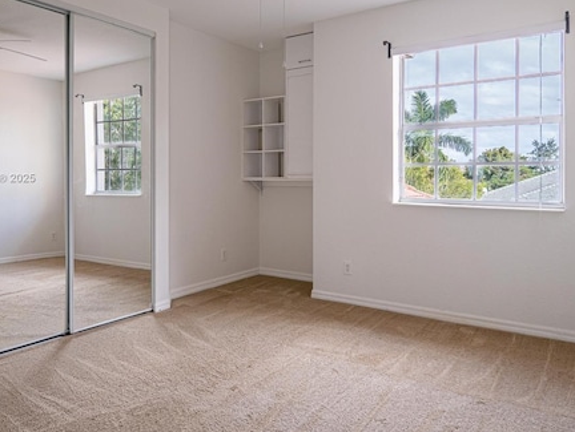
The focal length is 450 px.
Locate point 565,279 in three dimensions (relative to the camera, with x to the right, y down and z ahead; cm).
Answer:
(199, 45, 328)

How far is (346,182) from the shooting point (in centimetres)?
425

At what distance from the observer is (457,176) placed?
378 centimetres

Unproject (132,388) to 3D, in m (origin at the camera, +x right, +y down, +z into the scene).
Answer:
(-0.87, 0.96, 2.63)

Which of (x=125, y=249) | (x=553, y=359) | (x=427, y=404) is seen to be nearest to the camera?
(x=427, y=404)

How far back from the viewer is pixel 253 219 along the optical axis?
550 cm

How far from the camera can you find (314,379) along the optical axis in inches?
108

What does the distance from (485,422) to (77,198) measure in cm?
309

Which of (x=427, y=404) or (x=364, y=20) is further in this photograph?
(x=364, y=20)

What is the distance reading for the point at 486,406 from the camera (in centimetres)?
243

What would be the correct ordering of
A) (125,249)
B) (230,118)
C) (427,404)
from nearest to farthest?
(427,404) → (125,249) → (230,118)

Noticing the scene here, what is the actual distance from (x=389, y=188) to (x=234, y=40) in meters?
2.48

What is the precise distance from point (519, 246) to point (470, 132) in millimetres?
986

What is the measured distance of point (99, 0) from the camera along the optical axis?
342 centimetres

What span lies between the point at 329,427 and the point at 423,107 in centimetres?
276

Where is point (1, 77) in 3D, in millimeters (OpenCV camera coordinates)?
(-2024, -987, 3147)

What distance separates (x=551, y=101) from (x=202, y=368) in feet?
10.2

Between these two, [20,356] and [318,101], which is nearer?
[20,356]

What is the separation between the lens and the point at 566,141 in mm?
3219

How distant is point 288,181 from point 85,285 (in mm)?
2431

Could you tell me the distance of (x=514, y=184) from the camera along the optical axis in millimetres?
3531

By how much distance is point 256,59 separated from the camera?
5424mm

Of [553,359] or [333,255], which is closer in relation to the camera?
[553,359]
